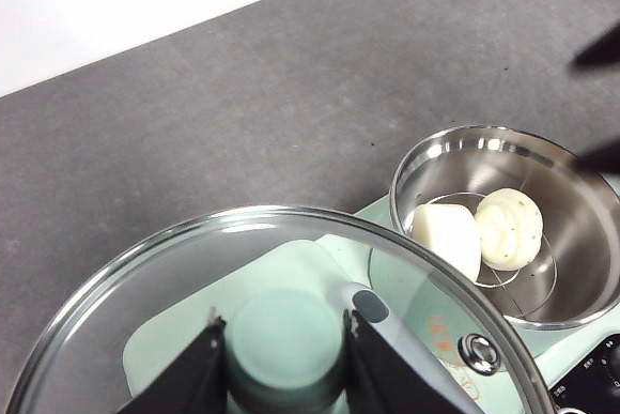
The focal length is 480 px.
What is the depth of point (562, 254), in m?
0.37
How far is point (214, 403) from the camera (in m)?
0.10
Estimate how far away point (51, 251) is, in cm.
44.8
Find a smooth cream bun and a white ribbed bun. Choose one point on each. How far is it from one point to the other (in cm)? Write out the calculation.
Smooth cream bun: at (447, 234), depth: about 33.8 cm
White ribbed bun: at (510, 228), depth: about 34.4 cm
Gap across the image: about 4.7 cm
Depth gap = 34.4 - 33.8 = 0.6 cm
Total distance = sqrt(gap across the image^2 + depth gap^2) = sqrt(4.7^2 + 0.6^2) = 4.7 cm
